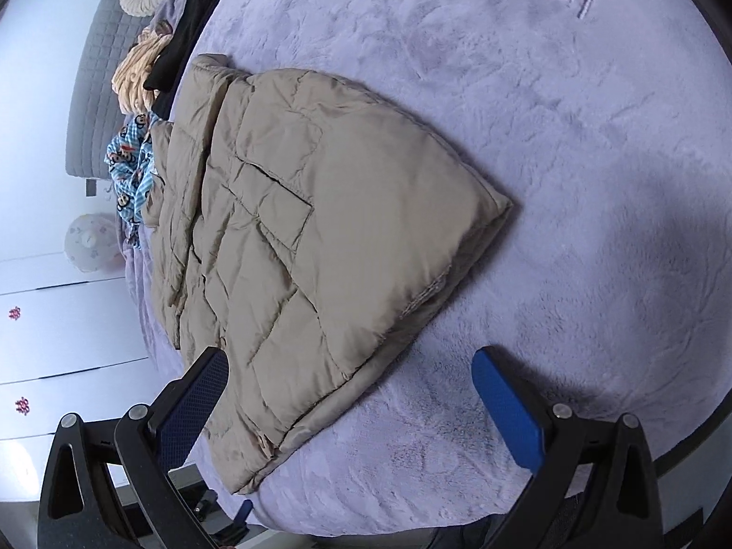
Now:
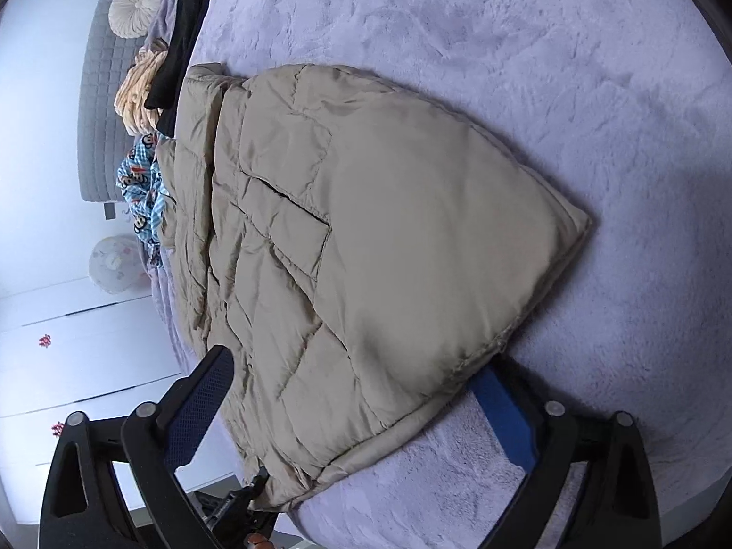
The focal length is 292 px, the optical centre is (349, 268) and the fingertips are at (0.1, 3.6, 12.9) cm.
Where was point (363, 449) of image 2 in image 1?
[325, 403]
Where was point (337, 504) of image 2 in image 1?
[297, 472]
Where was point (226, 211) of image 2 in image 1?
[217, 192]
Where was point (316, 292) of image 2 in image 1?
[294, 262]
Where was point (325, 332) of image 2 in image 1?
[299, 297]
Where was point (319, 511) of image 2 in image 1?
[279, 486]
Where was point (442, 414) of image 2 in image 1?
[391, 369]
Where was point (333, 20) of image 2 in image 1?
[336, 33]
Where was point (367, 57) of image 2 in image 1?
[360, 72]
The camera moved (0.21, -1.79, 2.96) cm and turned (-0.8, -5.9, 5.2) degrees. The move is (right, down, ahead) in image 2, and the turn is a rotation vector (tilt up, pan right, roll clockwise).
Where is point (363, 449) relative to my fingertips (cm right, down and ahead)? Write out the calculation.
Match in image 1: (325, 403)
Lens distortion: too large to triangulate
Depth by eye ≈ 14.1 cm
Right of the camera ≈ 0.8 cm
Down from the camera ≈ 10.2 cm
From the fingertips = (right, down, depth) - fingertips = (0.8, 10.2, 14.1) - (0.1, 3.6, 12.9) = (0.7, 6.6, 1.2) cm
Between the fingers? no
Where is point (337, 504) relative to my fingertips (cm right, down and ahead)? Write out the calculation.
Match in image 1: (297, 472)
Lens distortion: too large to triangulate
Depth by eye ≈ 19.0 cm
Right of the camera ≈ -1.0 cm
Down from the camera ≈ 20.3 cm
From the fingertips = (right, down, depth) - fingertips = (-1.0, 20.3, 19.0) - (0.1, 3.6, 12.9) = (-1.1, 16.7, 6.1) cm
Between the fingers? no
